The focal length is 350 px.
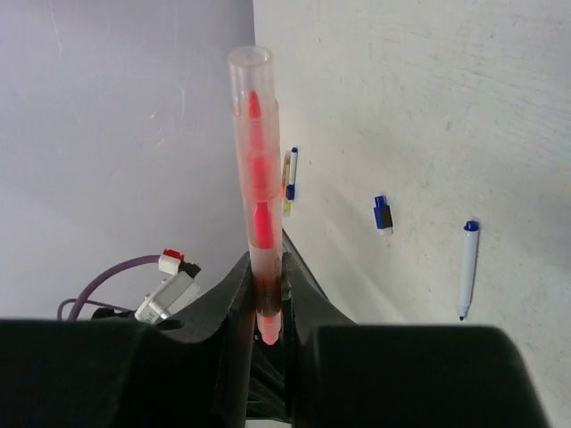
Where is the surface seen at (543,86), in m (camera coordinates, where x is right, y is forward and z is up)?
(0.144, 0.192, 0.074)

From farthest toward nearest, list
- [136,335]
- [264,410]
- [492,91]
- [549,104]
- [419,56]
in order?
[264,410], [419,56], [492,91], [549,104], [136,335]

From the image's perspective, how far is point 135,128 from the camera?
0.69 meters

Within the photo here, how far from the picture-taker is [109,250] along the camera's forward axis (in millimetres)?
817

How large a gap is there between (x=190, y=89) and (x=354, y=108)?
1.408 ft

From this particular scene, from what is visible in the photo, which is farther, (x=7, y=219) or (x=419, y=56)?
(x=7, y=219)

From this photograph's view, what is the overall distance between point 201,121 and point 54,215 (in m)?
0.36

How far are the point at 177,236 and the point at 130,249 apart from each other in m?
0.11

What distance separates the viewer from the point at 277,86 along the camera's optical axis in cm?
58.3

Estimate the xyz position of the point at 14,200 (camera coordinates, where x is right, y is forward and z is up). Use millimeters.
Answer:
(-536, 682, 38)

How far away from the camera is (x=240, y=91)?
0.09m

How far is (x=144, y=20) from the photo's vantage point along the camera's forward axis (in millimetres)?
598

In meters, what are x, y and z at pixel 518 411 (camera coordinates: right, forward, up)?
(0.020, 0.029, -0.016)

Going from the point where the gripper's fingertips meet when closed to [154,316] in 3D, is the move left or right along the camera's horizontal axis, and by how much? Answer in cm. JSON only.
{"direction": "left", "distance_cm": 10.2}

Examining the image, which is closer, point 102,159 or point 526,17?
point 526,17

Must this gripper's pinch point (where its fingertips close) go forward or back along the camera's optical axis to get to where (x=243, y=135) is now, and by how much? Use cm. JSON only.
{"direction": "back", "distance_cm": 4.9}

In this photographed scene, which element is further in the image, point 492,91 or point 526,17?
point 492,91

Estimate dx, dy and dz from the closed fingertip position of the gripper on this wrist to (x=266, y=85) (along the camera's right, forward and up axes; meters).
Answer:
(0.001, -0.058, 0.052)

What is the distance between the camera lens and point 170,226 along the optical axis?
848 millimetres

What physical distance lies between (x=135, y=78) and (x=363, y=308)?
56.8 centimetres

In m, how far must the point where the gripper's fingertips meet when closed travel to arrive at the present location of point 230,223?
0.77

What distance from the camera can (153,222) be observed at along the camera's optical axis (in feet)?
2.70

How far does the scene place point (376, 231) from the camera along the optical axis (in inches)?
15.41

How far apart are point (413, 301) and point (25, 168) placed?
71.9 cm

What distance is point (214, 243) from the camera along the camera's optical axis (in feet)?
3.05

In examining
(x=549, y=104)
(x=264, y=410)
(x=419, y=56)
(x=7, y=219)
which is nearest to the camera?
(x=549, y=104)

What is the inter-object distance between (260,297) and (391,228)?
10.29 inches
